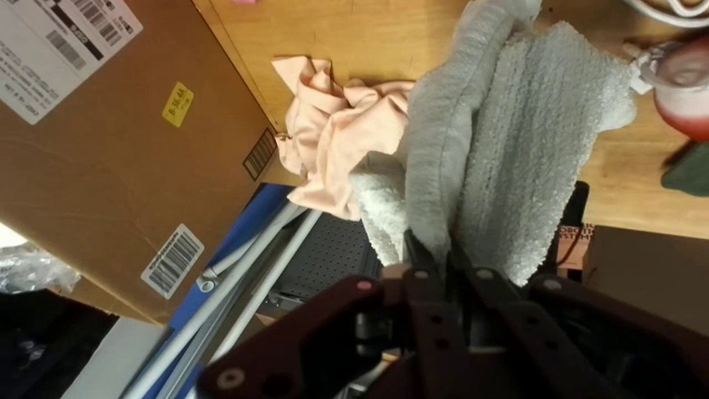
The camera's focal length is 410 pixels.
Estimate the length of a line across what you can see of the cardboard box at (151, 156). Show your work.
True size: about 30.3 cm
Opposite edges: (42, 246), (243, 82)
Size in the image = sqrt((243 - 42)^2 + (246 - 82)^2) = 259 px
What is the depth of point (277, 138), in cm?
61.0
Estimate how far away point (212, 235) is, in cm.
52.3
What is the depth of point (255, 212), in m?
1.394
